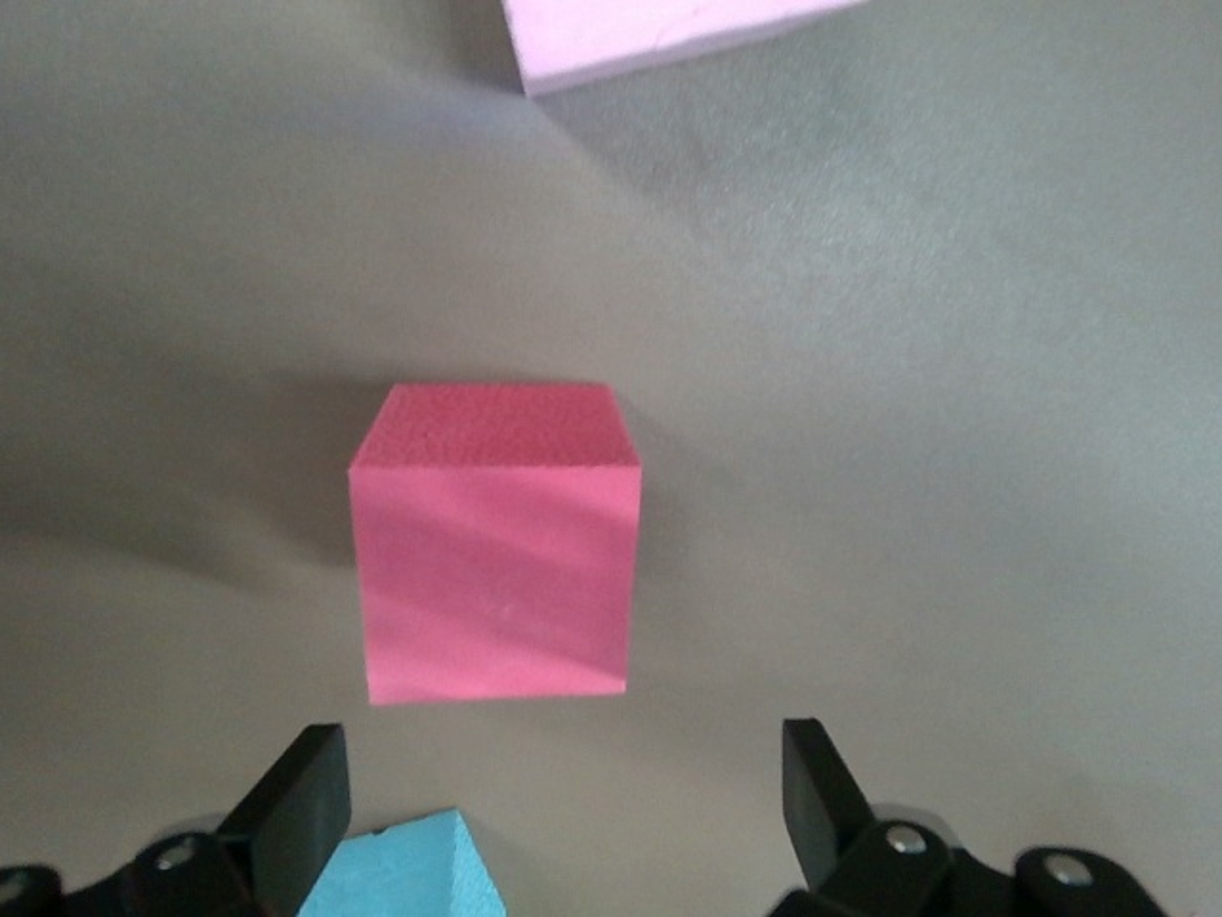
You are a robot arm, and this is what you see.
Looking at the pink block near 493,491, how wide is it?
58 mm
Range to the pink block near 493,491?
151 mm
